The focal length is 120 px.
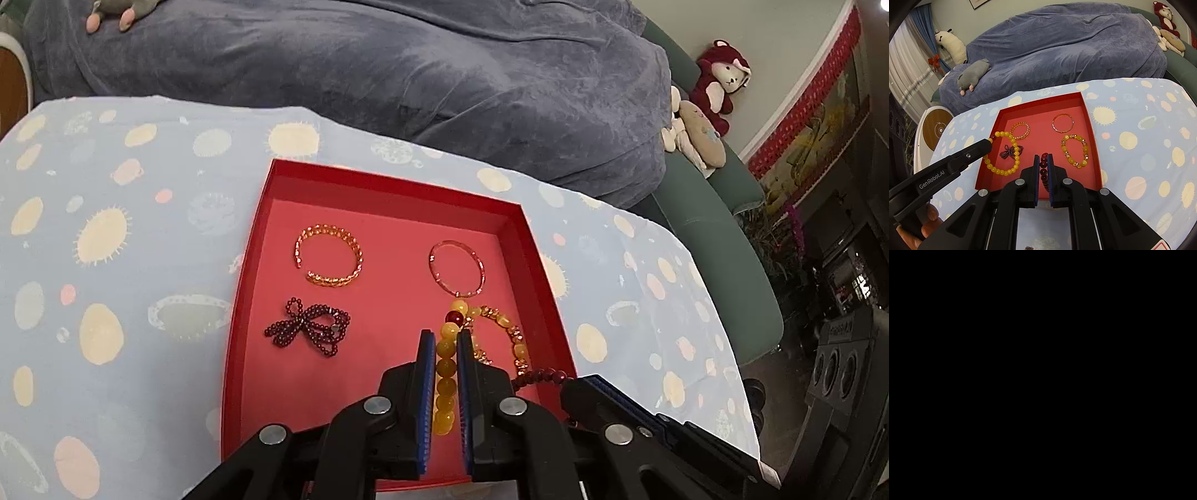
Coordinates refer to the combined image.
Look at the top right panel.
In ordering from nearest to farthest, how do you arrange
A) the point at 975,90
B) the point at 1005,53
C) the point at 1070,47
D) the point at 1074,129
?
1. the point at 1074,129
2. the point at 1070,47
3. the point at 975,90
4. the point at 1005,53

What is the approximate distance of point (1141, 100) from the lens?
0.260 m

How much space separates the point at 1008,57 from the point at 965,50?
815 millimetres

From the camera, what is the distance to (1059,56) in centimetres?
72.7

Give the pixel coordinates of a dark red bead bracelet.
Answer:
[1043,165]

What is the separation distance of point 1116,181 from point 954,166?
24.3 centimetres

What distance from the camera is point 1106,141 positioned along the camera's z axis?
23.2cm

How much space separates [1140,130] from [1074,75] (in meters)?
0.638

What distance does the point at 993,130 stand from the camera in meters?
0.299

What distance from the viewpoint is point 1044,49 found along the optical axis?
0.930m

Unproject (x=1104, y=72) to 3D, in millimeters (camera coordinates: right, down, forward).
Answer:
(422, -400, 683)

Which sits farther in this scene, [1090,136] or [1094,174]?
[1090,136]

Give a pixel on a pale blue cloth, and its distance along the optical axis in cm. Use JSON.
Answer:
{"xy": [1139, 134], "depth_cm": 20.9}

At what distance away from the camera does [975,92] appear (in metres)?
0.904

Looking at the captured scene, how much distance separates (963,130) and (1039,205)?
45.5 centimetres

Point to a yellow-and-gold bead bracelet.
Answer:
[1075,151]

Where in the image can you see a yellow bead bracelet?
(1002, 172)

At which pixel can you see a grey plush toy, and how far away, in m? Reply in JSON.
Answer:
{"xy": [973, 75], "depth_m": 0.887}

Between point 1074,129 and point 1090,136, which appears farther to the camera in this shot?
point 1074,129

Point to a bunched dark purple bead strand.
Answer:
(1011, 151)

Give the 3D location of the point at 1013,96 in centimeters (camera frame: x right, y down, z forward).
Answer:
(-12.3, -13.7, 46.7)

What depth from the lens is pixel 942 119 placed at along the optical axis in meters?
0.893

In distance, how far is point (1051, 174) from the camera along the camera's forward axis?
9.0 cm
